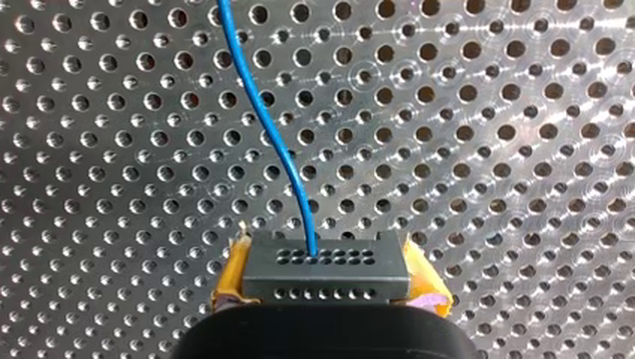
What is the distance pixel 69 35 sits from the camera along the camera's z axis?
0.748 ft

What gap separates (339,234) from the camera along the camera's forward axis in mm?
256

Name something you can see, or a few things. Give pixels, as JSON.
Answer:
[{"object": "blue cable", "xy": [262, 112]}, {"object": "grey connector", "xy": [325, 268]}]

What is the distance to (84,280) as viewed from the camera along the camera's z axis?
28.3 cm

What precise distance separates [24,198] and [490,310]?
0.921 feet

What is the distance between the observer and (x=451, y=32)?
215mm

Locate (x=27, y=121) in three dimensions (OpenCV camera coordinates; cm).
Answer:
(-16.0, -3.9, 24.8)

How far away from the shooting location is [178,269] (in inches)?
10.85

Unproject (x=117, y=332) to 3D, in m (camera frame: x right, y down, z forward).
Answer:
(-0.133, 0.093, 0.299)

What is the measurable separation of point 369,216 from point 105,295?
17.5cm

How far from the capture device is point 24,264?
28.5 centimetres

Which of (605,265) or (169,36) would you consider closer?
(169,36)

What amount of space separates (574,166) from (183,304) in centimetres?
23.6

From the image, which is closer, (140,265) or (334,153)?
(334,153)

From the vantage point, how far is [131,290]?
0.930ft

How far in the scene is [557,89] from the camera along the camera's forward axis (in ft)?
0.712

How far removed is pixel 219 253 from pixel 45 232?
0.107m

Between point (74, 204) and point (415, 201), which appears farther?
point (74, 204)
